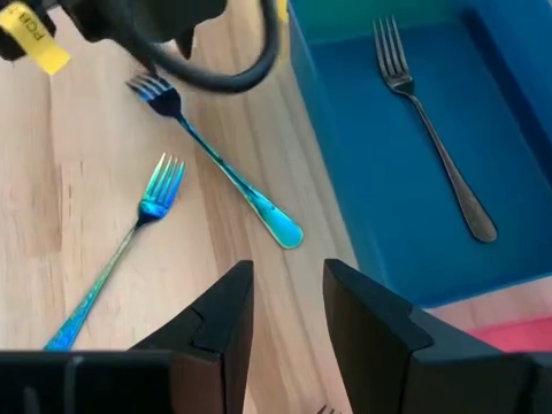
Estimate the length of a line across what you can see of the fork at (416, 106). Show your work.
True size: about 21.2 cm
Opposite edges: (375, 20), (482, 241)
Size in the image = sqrt((482 - 375)^2 + (241 - 20)^2) = 246 px
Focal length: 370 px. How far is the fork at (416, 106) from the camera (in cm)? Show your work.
Depth = focal length * true size / size in the image = 370 * 21.2 / 246 = 31.9 cm
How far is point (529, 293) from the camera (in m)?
0.27
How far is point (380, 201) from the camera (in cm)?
29.0
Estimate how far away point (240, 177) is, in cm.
29.5
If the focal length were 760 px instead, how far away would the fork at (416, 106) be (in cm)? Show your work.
Depth = focal length * true size / size in the image = 760 * 21.2 / 246 = 65.5 cm
